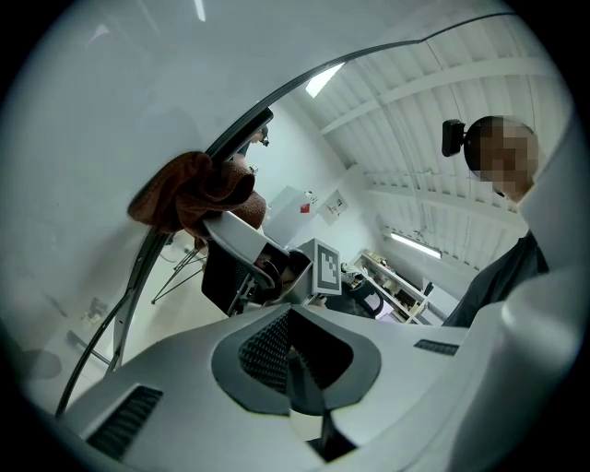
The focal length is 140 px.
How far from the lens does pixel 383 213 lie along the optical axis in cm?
316.8

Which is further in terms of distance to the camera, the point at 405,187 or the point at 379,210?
the point at 379,210

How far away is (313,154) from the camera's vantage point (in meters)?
2.334

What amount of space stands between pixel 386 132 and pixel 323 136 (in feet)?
3.805

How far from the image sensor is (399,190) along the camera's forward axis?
6.844ft

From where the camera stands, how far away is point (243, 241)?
133 mm

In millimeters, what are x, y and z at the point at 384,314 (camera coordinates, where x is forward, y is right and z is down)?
(2070, 1696, 1504)

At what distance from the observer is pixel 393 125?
1234 mm

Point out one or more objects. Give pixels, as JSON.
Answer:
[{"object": "cloth", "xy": [198, 190]}]

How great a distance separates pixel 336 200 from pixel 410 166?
144.6 centimetres

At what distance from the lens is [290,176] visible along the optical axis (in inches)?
93.58

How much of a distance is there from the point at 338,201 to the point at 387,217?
1.568 metres

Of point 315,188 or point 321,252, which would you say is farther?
point 315,188

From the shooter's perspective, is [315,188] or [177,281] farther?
[315,188]

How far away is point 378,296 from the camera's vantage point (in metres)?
0.971

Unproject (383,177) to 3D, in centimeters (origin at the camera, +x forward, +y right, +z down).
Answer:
(226.2, 173.1, -105.8)

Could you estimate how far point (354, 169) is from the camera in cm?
254.9

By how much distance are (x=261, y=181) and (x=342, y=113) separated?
1.702 m
